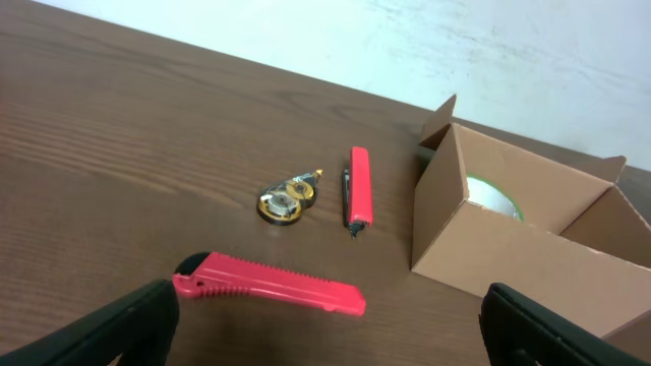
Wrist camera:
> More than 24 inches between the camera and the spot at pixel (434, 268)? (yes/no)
no
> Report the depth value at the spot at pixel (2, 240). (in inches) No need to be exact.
9
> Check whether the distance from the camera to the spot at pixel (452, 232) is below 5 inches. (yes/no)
no
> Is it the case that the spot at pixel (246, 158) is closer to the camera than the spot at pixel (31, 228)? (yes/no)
no
